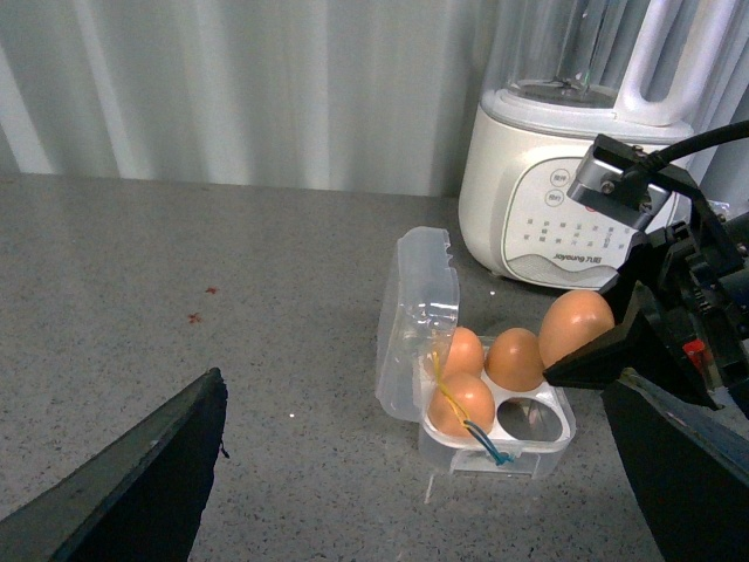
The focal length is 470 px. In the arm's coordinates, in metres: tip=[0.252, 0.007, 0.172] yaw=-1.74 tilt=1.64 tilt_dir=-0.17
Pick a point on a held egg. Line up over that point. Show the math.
Held egg: at (577, 328)
Going straight down, the gripper lands: below the picture
Error right in the picture ≈ 0.109 m
Error up in the picture ≈ 0.143 m
Picture right, in the arm's axes = (cos(yaw), sin(yaw)) = (cos(-1.74), sin(-1.74)) = (-0.168, -0.986)
Picture up, in the arm's axes = (-sin(yaw), cos(yaw)) = (0.986, -0.168)
Move = error right * picture right + error up * picture up = 0.109 * (-0.168, -0.986) + 0.143 * (0.986, -0.168) = (0.123, -0.131) m
New position = tip + move = (0.252, 0.007) + (0.123, -0.131) = (0.375, -0.124) m
Distance to move = sqrt(0.123^2 + (-0.131)^2) = 0.180 m
Lined up before the move (within 0.02 m)? 0.180 >= 0.02, so no
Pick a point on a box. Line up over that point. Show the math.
Box: at (468, 451)
Going straight down, the gripper lands: below the picture
Error right in the picture ≈ 0.055 m
Error up in the picture ≈ 0.131 m
Picture right, in the arm's axes = (cos(yaw), sin(yaw)) = (cos(-1.74), sin(-1.74)) = (-0.168, -0.986)
Picture up, in the arm's axes = (-sin(yaw), cos(yaw)) = (0.986, -0.168)
Move = error right * picture right + error up * picture up = 0.055 * (-0.168, -0.986) + 0.131 * (0.986, -0.168) = (0.120, -0.076) m
New position = tip + move = (0.252, 0.007) + (0.120, -0.076) = (0.372, -0.069) m
Distance to move = sqrt(0.120^2 + (-0.076)^2) = 0.142 m
Lined up before the move (within 0.02 m)? 0.142 >= 0.02, so no
